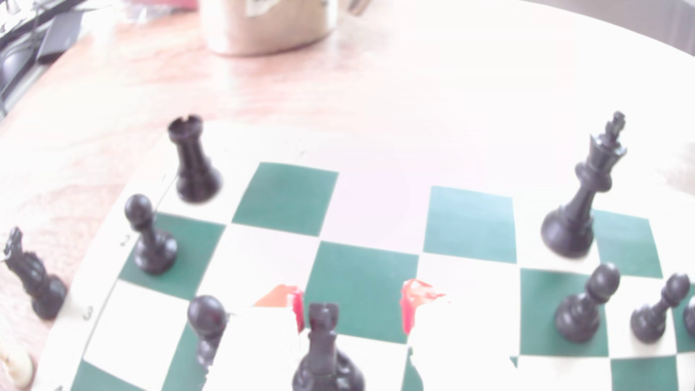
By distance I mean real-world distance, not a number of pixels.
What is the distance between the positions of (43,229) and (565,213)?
0.780 ft

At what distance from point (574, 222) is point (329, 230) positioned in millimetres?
95

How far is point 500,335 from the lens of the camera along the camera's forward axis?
0.138m

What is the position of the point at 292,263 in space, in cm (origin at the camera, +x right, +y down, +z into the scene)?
(-2.6, 2.1, 15.8)

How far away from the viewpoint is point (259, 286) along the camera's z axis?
0.494ft

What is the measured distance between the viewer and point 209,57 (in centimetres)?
27.4

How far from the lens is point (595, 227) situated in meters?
0.172

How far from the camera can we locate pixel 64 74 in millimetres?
282

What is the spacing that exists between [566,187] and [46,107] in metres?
0.348

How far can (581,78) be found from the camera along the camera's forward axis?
0.887 feet

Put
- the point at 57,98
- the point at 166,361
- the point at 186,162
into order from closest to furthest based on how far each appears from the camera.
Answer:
the point at 166,361, the point at 186,162, the point at 57,98

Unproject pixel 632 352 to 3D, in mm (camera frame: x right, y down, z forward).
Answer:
(100, 55, 128)

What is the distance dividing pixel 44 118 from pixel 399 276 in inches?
10.75

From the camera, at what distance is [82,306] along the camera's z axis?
0.453 feet

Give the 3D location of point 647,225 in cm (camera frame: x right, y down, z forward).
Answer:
(13.5, 1.0, 17.3)

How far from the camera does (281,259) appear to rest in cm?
15.9

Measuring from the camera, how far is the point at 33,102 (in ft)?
0.834

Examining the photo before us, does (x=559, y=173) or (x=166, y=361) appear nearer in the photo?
(x=166, y=361)

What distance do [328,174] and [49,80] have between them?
292 mm

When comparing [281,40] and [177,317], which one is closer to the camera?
[177,317]

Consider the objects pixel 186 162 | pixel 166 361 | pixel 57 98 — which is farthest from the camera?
pixel 57 98

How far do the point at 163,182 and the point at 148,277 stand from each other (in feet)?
0.173
